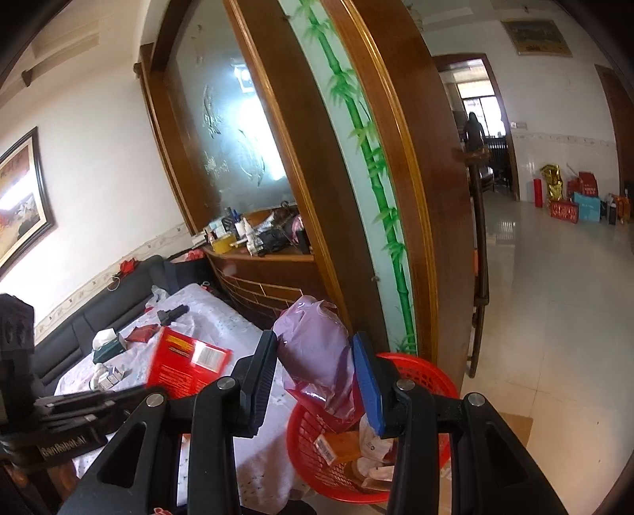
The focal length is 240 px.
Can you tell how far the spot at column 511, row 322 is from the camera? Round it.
107 cm
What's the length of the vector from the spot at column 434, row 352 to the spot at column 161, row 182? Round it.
216 cm
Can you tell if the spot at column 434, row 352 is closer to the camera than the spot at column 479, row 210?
yes
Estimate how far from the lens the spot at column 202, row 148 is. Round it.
109 cm
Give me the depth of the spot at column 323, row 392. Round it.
11 cm
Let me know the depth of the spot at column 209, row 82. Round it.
74 cm
